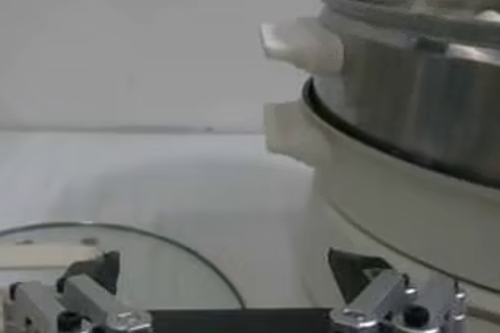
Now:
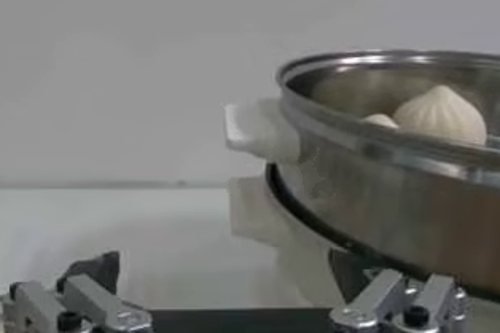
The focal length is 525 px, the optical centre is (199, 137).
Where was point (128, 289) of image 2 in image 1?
[155, 223]
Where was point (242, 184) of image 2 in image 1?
[278, 107]
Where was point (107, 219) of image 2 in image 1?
[133, 159]
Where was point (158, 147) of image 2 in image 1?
[185, 91]
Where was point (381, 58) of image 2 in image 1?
out of view
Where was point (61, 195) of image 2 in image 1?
[87, 137]
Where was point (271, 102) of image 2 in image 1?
[311, 19]
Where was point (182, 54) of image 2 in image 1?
out of view
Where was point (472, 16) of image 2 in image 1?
out of view
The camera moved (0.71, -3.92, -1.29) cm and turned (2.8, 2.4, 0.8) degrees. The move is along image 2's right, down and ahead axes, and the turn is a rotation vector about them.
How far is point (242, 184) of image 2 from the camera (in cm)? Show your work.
Same point in image 1: (278, 107)
Lens distortion: small
Corrected for the turn = (278, 107) rotated by (-2.8, -2.4, -0.8) degrees = (255, 132)
Shift in y = 132 - 184 = -52 px
Pixels from centre = 132 - 137 = -5 px
Depth = (focal length * move down - pixels from centre * move ahead) / shift = (525 * (-3.92) - (-5) * (-1.29)) / (-52) = (-2058 - 6.45) / (-52) = -2064.45 / (-52) = 39.7 cm
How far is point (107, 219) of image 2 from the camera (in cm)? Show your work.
Same point in image 1: (133, 159)
Lens distortion: small
Corrected for the turn = (133, 159) rotated by (-2.8, -2.4, -0.8) degrees = (111, 186)
Shift in y = 186 - 219 = -33 px
Pixels from centre = 186 - 137 = 49 px
Depth = (focal length * move down - pixels from centre * move ahead) / shift = (525 * (-3.92) - 49 * (-1.29)) / (-33) = (-2058 - (-63.21)) / (-33) = -1994.79 / (-33) = 60.4 cm
